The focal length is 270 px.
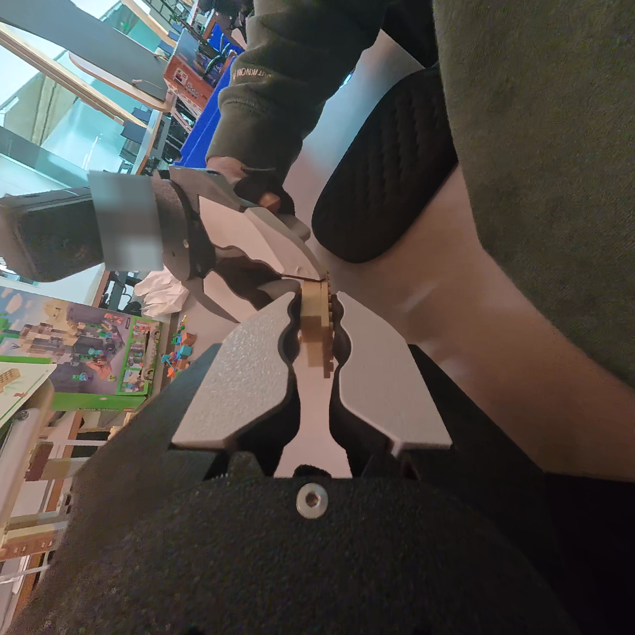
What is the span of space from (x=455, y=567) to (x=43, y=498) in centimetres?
196.3

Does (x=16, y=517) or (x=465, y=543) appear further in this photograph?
(x=16, y=517)

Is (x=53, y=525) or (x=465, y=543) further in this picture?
(x=53, y=525)

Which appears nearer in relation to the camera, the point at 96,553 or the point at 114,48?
the point at 96,553

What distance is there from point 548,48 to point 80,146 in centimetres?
683.4

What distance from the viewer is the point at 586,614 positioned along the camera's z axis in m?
0.041

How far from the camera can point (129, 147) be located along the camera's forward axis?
15.418ft

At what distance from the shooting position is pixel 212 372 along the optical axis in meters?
0.081

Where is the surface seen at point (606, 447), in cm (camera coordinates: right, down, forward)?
(12.7, 5.7, 11.7)

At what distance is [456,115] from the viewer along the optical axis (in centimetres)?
14.1

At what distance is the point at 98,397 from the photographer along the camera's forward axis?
497 millimetres

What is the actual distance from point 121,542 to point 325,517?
0.034 meters

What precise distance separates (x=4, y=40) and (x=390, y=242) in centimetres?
610.0

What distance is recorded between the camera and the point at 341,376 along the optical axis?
8.1cm

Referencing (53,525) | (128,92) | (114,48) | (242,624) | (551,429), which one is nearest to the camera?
(242,624)

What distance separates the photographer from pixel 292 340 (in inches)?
4.10

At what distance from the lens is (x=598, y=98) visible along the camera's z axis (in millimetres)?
85

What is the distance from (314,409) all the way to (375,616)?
0.206 m

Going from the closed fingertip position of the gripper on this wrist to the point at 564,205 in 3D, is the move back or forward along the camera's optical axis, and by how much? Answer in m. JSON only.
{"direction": "back", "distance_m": 0.036}

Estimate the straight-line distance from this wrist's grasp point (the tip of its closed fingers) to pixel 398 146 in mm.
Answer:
184

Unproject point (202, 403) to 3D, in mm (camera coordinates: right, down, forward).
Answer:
(-31, 23, 72)

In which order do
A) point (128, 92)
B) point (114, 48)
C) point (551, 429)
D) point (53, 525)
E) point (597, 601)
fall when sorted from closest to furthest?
point (597, 601) → point (551, 429) → point (53, 525) → point (128, 92) → point (114, 48)

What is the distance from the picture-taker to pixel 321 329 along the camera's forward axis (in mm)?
124

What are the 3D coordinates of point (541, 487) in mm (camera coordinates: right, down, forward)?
(97, 74, 116)

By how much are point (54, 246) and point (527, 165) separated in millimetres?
243

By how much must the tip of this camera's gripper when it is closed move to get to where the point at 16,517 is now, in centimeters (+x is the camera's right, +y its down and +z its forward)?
(-28.2, 19.7, 10.7)

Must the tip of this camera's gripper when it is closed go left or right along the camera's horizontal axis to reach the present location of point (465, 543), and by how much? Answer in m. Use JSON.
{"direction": "right", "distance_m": 0.026}
